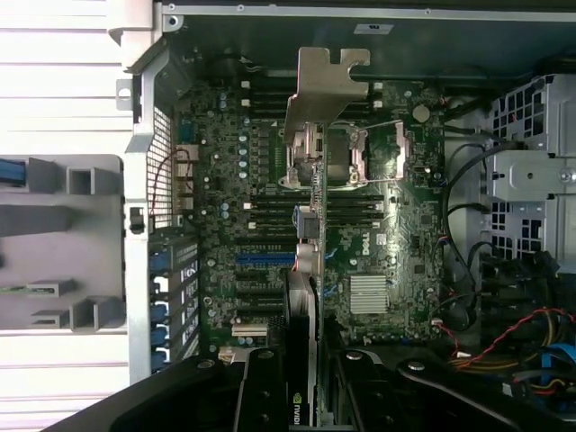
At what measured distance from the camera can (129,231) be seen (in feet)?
0.844

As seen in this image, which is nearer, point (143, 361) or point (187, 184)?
point (143, 361)

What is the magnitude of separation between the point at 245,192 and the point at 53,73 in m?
0.271

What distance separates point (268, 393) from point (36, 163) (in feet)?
1.379

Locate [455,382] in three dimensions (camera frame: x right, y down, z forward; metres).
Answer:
(0.043, 0.041, 0.089)

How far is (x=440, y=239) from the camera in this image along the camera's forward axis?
15.65 inches

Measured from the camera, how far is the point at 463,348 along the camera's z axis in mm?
389

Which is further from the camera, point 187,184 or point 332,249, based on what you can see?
point 332,249

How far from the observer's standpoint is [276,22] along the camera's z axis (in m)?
0.268

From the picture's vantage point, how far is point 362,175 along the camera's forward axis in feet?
1.308

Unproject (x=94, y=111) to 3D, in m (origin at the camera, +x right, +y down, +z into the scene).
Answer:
(-0.230, -0.130, 0.420)

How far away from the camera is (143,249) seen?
0.845 feet

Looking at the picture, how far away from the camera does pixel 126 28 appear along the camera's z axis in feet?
0.829

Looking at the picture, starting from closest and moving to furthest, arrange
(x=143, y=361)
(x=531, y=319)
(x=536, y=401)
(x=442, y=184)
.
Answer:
(x=143, y=361) → (x=536, y=401) → (x=531, y=319) → (x=442, y=184)

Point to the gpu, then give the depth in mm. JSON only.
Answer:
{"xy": [309, 297], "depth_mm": 140}

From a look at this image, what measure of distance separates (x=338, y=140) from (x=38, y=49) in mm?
372

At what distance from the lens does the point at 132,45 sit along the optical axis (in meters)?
0.256

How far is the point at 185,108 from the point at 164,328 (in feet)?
0.746
